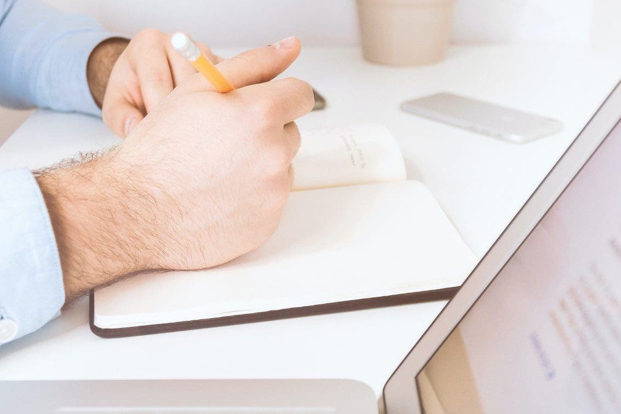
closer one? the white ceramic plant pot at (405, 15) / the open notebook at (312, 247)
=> open notebook
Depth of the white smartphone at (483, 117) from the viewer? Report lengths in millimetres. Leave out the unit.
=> 728
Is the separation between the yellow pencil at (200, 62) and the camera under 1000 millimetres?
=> yes
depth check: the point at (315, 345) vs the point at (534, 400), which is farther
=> point at (315, 345)
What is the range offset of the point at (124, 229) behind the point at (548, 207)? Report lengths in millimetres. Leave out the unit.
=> 91
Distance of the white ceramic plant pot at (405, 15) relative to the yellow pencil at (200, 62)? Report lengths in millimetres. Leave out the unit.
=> 372
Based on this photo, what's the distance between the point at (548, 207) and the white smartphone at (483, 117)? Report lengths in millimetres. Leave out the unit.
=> 307
